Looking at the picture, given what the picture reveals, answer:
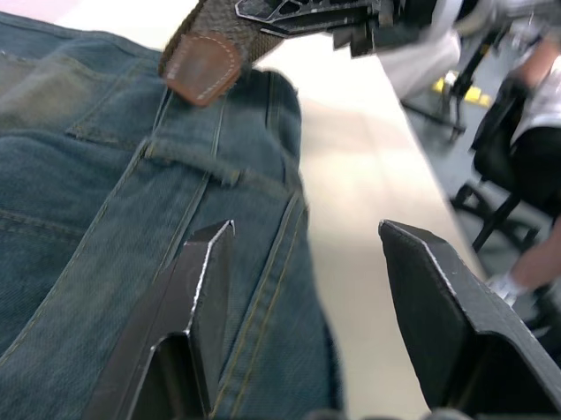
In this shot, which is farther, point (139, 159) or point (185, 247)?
point (139, 159)

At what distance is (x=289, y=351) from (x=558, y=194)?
1059 mm

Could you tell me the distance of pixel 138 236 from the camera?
172mm

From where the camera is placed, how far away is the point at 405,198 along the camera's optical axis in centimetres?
27.8

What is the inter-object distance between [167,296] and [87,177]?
6.16 inches

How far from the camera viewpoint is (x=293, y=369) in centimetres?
14.5

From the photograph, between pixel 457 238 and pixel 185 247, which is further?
pixel 457 238

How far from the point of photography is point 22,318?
13.3cm

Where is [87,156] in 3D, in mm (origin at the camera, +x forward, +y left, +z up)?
(200, 112, 31)

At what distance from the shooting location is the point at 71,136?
21.4 cm

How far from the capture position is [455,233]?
25.9 cm

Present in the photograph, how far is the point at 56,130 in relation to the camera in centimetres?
21.7

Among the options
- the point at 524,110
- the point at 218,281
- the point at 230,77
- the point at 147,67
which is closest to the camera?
the point at 218,281

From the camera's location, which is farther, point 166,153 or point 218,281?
point 166,153

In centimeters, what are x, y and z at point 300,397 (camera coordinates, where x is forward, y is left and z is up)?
(13.9, -0.8, -7.5)

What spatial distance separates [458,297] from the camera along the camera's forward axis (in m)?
0.062

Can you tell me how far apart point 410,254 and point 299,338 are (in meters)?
0.092

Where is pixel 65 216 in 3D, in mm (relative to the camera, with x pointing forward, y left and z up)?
(171, 107, -3)

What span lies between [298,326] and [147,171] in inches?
4.76

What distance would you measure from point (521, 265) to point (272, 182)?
39.80 inches

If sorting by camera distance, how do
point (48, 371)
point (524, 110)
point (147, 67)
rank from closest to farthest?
1. point (48, 371)
2. point (147, 67)
3. point (524, 110)

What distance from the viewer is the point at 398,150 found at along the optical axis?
0.332m

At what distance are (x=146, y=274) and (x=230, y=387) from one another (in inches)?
2.43
